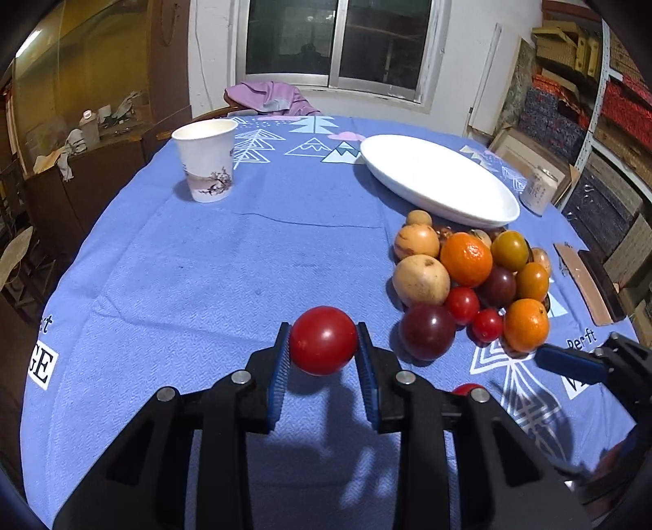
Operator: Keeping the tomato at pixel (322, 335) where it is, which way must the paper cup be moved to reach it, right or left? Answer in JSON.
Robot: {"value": "right"}
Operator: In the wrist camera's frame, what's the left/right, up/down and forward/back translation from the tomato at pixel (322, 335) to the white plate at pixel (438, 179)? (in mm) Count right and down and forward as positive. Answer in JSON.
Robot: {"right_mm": 183, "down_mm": -168, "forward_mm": 247}
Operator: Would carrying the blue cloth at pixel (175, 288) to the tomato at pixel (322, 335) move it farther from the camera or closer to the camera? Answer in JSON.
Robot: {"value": "closer"}
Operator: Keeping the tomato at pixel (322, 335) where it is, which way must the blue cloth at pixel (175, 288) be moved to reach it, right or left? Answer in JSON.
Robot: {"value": "right"}
